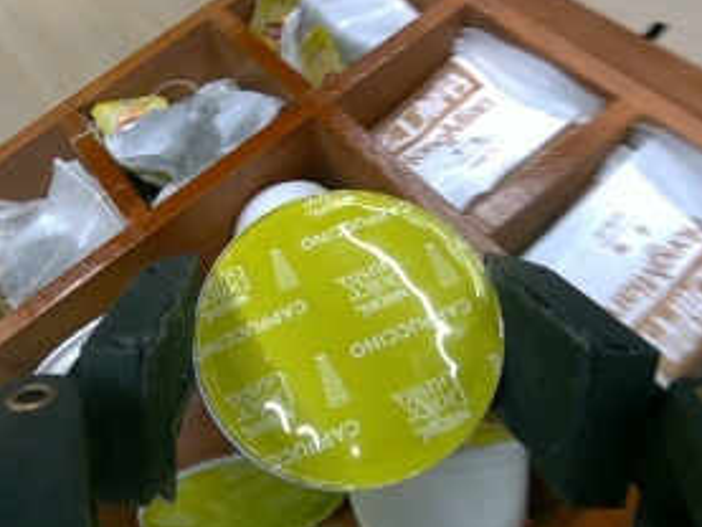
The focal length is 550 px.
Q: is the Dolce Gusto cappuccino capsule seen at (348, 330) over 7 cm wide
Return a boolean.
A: False
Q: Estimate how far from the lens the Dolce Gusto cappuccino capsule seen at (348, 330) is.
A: Maybe 8 cm.
